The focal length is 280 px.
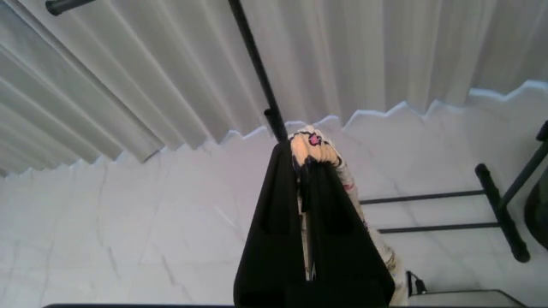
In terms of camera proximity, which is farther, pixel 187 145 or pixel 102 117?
pixel 187 145

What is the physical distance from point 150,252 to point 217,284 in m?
0.446

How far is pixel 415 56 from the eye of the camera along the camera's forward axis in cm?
124.5

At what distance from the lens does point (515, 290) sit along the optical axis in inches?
37.28

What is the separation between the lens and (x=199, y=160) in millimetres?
1731

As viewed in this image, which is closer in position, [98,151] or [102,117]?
[102,117]

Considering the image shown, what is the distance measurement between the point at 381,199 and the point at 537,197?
20.89 inches

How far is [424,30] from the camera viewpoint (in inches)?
44.48

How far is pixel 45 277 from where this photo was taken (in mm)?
1548

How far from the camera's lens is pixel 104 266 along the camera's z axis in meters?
1.479

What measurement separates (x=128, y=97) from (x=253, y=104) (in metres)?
0.683

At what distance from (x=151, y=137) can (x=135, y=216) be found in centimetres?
51.1

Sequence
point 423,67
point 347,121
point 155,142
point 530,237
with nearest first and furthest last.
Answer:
point 530,237 → point 423,67 → point 347,121 → point 155,142

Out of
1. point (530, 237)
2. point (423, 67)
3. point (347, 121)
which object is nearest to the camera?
point (530, 237)

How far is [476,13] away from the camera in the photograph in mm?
1056

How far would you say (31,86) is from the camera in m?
1.472

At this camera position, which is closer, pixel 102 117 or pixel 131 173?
pixel 102 117

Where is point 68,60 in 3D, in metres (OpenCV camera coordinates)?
(-0.996, -0.470, 1.331)

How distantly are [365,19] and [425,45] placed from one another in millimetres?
290

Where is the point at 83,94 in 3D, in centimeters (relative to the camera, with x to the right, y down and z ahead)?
(-103.5, -34.0, 149.9)

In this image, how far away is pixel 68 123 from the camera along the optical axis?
5.550 ft

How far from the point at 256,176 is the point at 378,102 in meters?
0.770

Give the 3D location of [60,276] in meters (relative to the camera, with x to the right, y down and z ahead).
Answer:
(-1.180, 0.668, 1.522)
